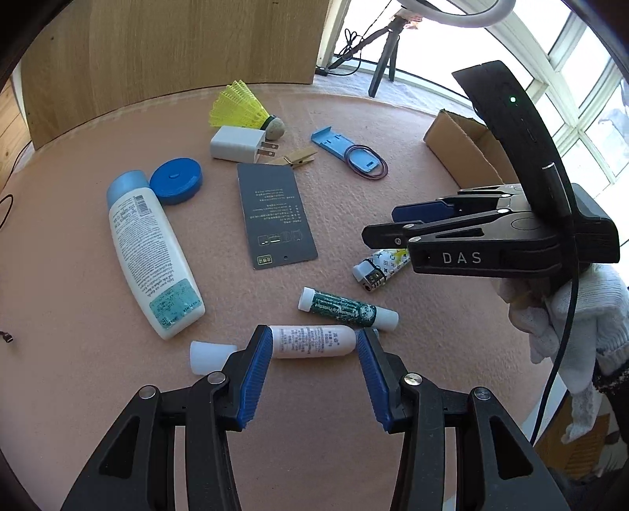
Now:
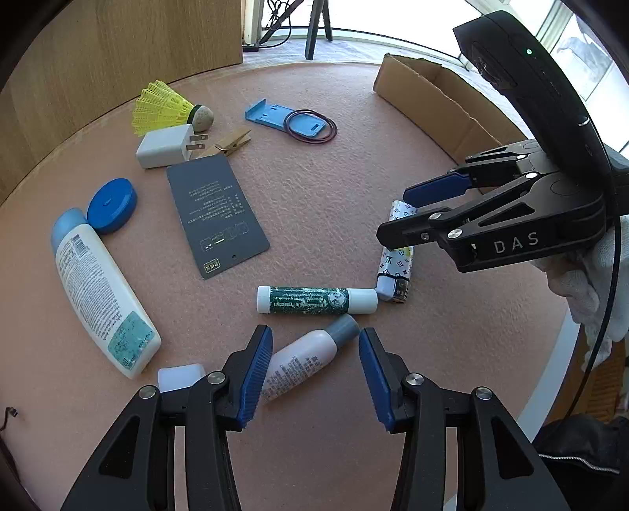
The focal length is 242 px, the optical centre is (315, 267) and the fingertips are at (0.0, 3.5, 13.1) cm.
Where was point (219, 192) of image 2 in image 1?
[282, 198]
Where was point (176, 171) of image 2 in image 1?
[246, 169]
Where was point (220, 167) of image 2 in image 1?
[286, 177]
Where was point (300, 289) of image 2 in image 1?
[339, 297]
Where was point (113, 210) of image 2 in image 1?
[179, 185]
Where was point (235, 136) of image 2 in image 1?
[303, 154]
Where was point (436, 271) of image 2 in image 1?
[447, 309]
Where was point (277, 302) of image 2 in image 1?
[318, 303]
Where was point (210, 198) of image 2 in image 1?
[274, 202]
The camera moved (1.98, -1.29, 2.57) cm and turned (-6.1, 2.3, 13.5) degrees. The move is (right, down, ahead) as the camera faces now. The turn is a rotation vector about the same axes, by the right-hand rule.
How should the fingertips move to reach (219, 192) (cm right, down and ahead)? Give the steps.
Same point in image 1: (282, 198)
Lens distortion: too large to triangulate
Estimated depth ≈ 15.8 cm
Right of the camera ≈ -6.9 cm
Down from the camera ≈ -5.4 cm
From the fingertips = (right, down, depth) - fingertips = (-6.9, -5.4, 15.8) - (0.0, 3.5, 13.1) = (-6.9, -8.9, 2.7) cm
Between the fingers? no
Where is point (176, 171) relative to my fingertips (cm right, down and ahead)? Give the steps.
Same point in image 1: (246, 169)
Lens distortion: too large to triangulate
Estimated depth ≈ 15.2 cm
Right of the camera ≈ -10.7 cm
Down from the camera ≈ -7.3 cm
From the fingertips = (right, down, depth) - fingertips = (-10.7, -7.3, 15.2) - (0.0, 3.5, 13.1) = (-10.7, -10.8, 2.1) cm
Between the fingers? no
